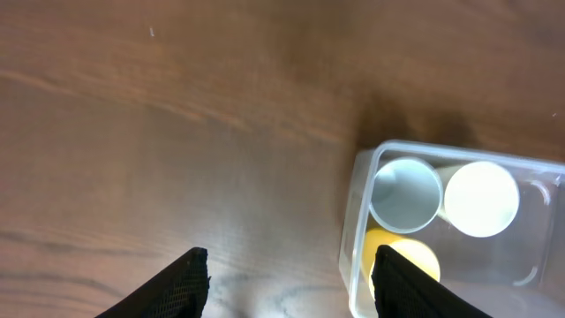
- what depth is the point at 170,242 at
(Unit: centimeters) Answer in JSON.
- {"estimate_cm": 37.0}
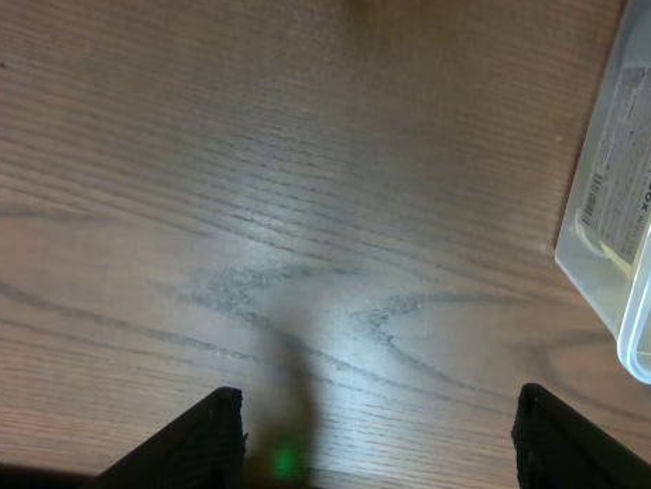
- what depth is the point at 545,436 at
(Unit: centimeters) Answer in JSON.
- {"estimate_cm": 7.5}
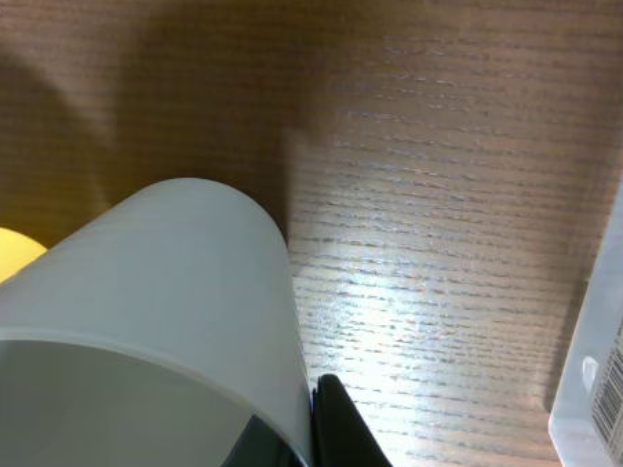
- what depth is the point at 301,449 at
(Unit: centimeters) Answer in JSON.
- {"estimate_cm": 6.7}
